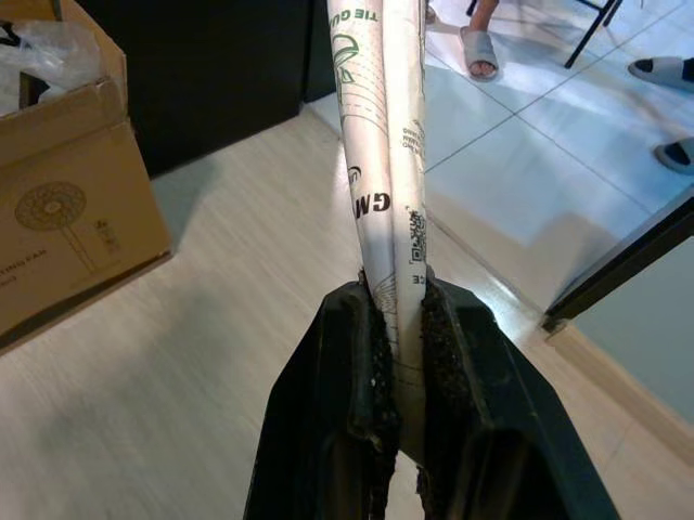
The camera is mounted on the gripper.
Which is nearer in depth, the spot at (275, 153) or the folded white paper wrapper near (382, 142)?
the folded white paper wrapper near (382, 142)
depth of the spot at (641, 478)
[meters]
0.753 m
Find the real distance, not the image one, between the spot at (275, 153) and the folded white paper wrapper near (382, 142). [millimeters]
986 mm
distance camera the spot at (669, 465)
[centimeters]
77.2 cm
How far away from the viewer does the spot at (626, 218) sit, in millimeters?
1069 mm
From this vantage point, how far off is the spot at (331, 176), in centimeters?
101.8 cm
